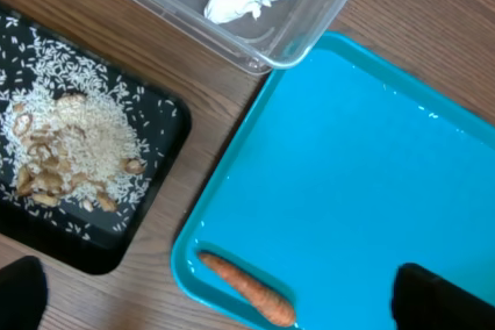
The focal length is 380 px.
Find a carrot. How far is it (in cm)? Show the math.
Pixel: (264, 299)
Edge pixels: (214, 254), (292, 323)
Size in the image = sqrt((292 - 214)**2 + (323 - 254)**2) = 104 px
Actual size ~ 10.8 cm
Distance from the camera = focal length * actual size / size in the image = 380 * 10.8 / 104 = 39.5 cm
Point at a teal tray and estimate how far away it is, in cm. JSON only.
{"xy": [367, 181], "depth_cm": 39.4}
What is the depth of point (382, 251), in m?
0.406
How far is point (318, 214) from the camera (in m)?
0.395
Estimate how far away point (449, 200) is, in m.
0.402
